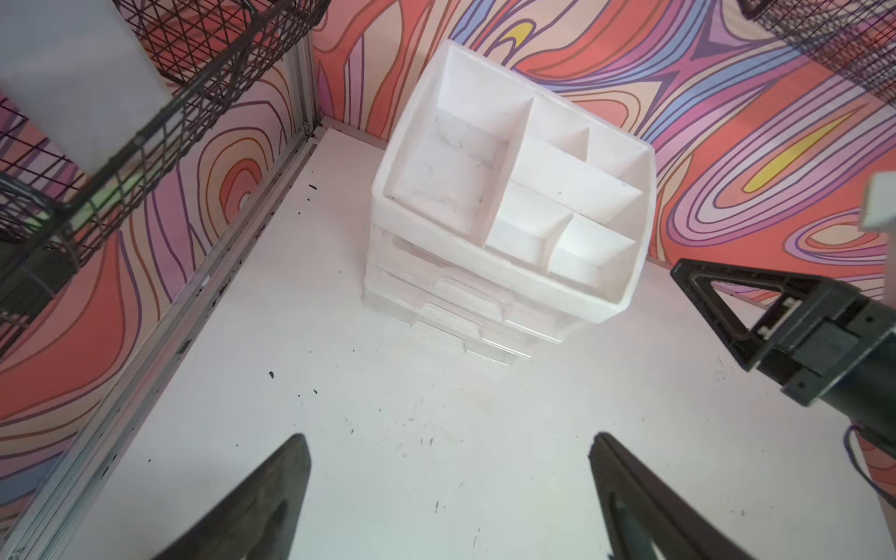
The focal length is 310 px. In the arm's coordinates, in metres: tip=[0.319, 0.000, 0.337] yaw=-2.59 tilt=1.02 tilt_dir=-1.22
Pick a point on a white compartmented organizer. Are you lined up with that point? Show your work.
White compartmented organizer: pixel (514, 189)
Spot straight below the gripper: (366, 461)
Offset right in the image ≈ 0.082 m
Offset up in the image ≈ 0.188 m
Image right, in the arm's axes = (cos(yaw), sin(yaw)) = (cos(-2.59), sin(-2.59)) = (-0.852, -0.524)
Image up, in the arm's axes = (-sin(yaw), cos(yaw)) = (0.524, -0.852)
Move = offset right × image right + offset up × image up = 0.082 × (-0.852, -0.524) + 0.188 × (0.524, -0.852) = (0.029, -0.203) m
New position = tip + move = (0.319, 0.000) + (0.029, -0.203) = (0.348, -0.203) m
Length of the move = √(0.029² + (-0.203)²) = 0.205 m
Lined up (within 0.02 m)? 0.205 ≥ 0.02, so no
